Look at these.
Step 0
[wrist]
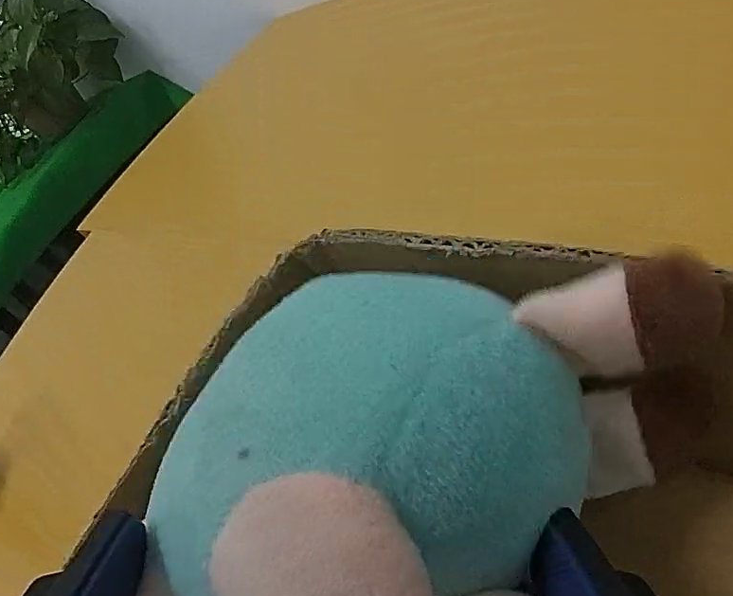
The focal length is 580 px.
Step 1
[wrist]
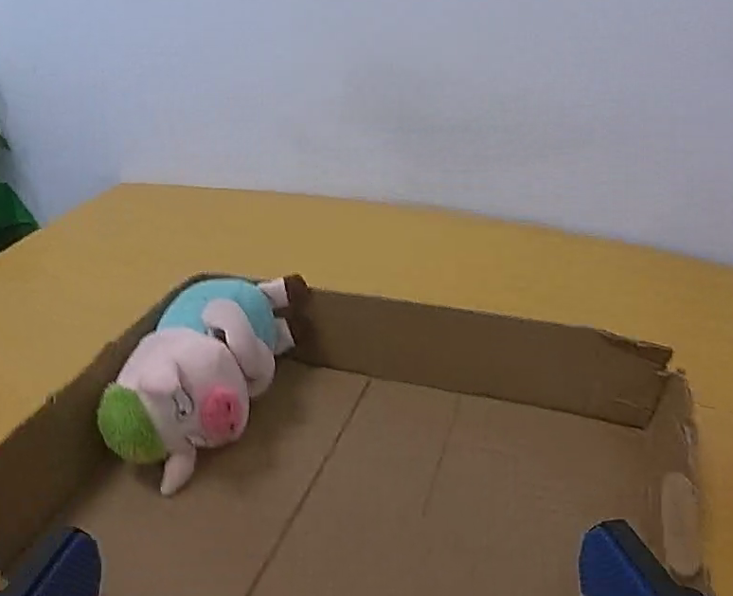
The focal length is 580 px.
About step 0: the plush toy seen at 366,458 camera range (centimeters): 8.6
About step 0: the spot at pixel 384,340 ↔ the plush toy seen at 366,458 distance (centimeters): 2.2
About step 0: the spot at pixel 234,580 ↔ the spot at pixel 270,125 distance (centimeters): 40.5
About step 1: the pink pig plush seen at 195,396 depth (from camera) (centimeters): 39.0
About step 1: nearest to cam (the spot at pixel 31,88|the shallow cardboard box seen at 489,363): shallow cardboard box seen at 489,363
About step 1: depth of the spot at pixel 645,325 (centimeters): 63.6
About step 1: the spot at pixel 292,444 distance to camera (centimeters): 45.1
